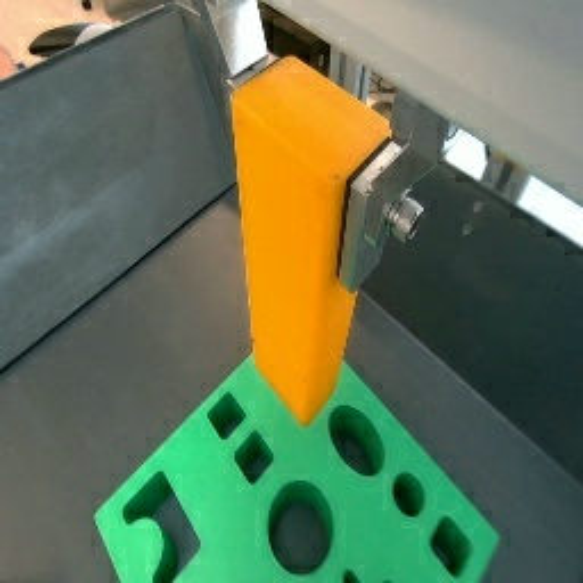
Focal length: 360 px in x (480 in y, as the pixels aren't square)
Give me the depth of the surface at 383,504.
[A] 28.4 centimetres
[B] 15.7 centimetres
[A]
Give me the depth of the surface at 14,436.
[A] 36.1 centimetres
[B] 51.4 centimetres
[A]
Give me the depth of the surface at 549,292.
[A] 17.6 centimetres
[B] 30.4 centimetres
[B]
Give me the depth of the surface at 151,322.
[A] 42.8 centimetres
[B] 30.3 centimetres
[A]
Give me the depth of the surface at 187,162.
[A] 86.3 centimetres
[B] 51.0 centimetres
[B]
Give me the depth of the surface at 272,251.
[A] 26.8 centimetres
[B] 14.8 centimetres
[B]
